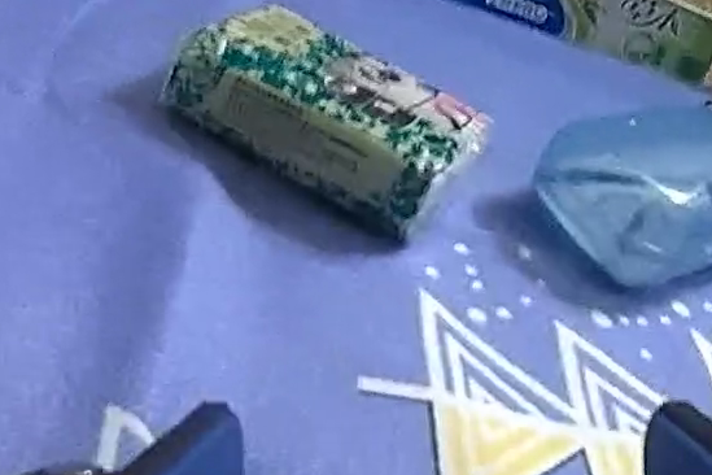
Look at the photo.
Toward the green patterned tissue pack: must the blue soft pouch shift left or right in the frame?
left
To get the green patterned tissue pack onto the blue soft pouch, is the required image direction down or up?
down
